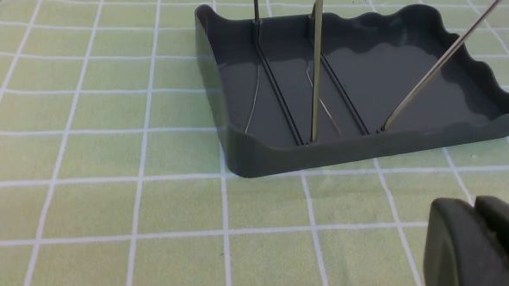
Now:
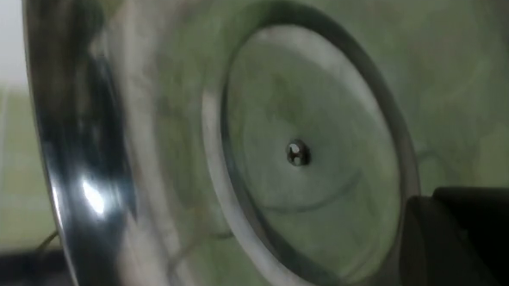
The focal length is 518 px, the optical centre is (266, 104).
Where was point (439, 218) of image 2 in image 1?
on the gripper
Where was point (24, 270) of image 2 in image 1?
[297, 44]
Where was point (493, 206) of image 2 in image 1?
on the gripper
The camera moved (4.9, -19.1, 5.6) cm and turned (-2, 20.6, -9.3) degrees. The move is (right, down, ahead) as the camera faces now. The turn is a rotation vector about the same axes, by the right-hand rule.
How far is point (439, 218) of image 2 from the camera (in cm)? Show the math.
Match in image 1: it moves with the camera, so can't triangulate
Estimated depth: about 9.9 cm
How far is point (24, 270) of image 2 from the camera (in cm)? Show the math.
Match in image 1: (297, 44)
Lens distortion: small
Without the rotation = (297, 44) rotated by (2, -20.6, 9.3) degrees = (118, 13)
Shift in y = 13 - 270 = -257 px
Pixels from centre = 13 - 104 = -91 px
Depth = (focal length * move down - pixels from centre * move ahead) / shift = (518 * (-19.1) - (-91) * 5.6) / (-257) = (-9893.8 - (-509.6)) / (-257) = -9384.2 / (-257) = 36.5 cm
